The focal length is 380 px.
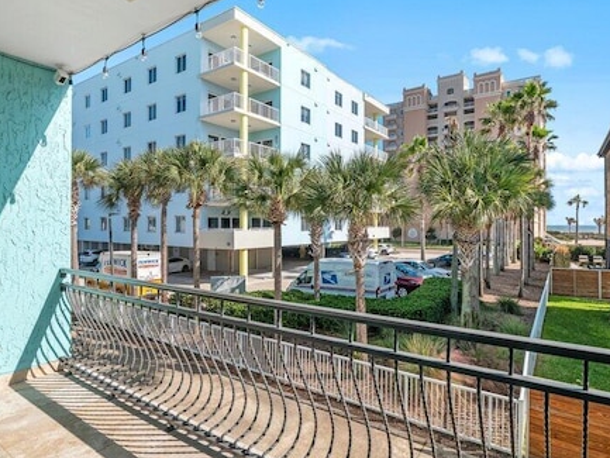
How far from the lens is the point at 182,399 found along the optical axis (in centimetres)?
326

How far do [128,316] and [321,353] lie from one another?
341 centimetres

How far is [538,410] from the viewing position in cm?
466

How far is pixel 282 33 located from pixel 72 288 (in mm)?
20371

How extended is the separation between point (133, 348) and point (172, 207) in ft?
62.6

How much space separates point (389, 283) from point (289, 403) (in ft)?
34.7

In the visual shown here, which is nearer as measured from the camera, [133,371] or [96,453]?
[96,453]

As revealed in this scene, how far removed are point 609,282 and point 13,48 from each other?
63.1 ft

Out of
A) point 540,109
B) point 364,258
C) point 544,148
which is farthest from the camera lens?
point 544,148

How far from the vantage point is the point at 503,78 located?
48.7 meters

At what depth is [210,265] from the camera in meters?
24.6

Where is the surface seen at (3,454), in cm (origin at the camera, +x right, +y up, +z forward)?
(-207, -154, 266)

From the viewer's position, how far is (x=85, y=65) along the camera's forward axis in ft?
13.1

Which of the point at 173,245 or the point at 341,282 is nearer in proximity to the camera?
the point at 341,282

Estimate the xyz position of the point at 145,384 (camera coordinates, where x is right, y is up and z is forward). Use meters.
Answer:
(-1.50, -1.45, 3.62)

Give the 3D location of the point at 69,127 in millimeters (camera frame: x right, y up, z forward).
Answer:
(-2619, 1134, 4232)

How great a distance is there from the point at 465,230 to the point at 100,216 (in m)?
24.7

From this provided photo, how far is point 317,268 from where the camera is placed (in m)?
13.4

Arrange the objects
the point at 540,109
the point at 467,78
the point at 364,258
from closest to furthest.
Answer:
the point at 364,258 → the point at 540,109 → the point at 467,78

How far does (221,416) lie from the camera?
10.9ft

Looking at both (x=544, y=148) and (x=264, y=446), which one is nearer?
(x=264, y=446)

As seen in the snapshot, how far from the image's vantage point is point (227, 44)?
20.1 metres

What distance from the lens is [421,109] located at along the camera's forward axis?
177ft
